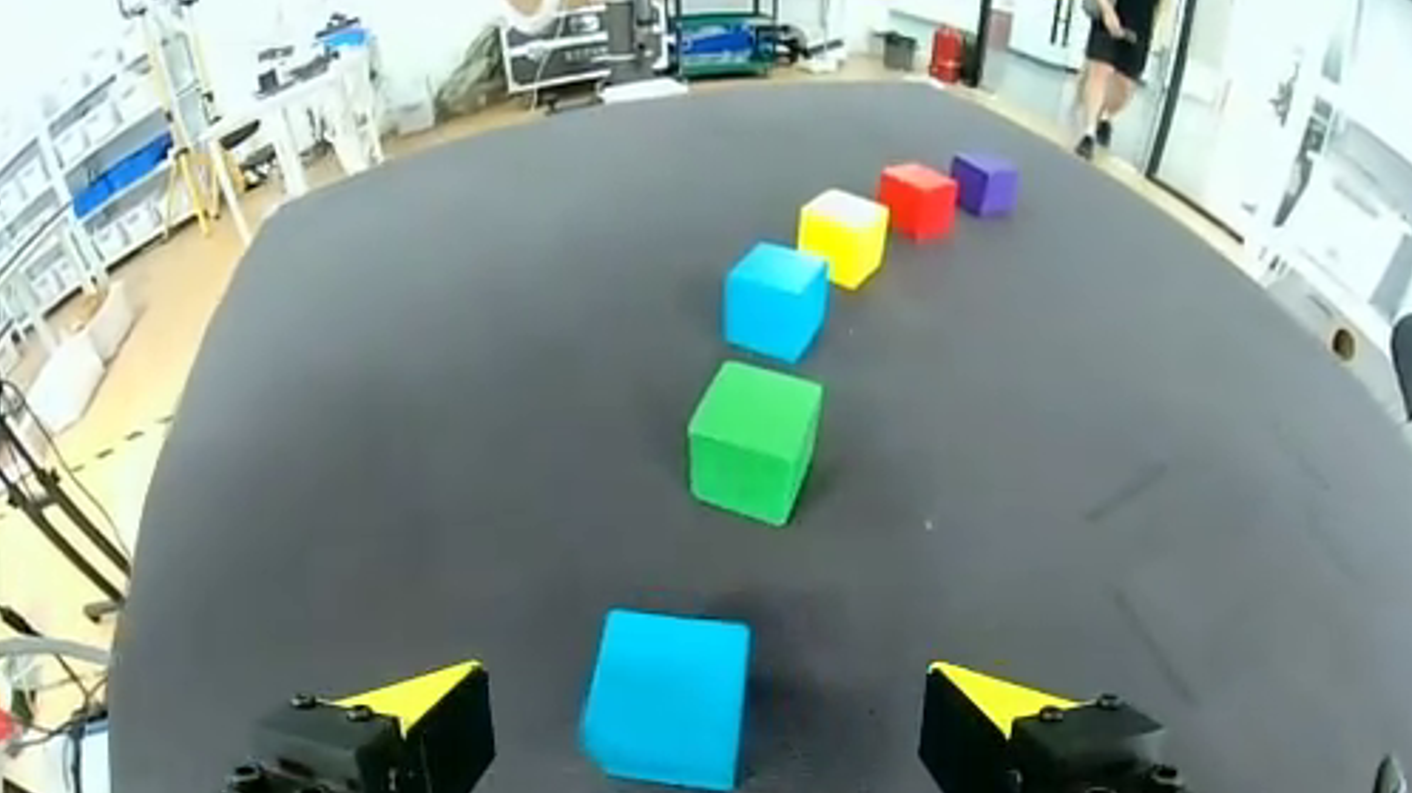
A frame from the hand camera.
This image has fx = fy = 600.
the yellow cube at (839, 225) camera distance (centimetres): 23.8
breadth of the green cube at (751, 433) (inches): 1.3
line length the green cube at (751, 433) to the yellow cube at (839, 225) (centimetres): 13.1
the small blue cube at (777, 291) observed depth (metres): 0.202
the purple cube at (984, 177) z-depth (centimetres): 29.5
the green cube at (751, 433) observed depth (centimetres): 15.4
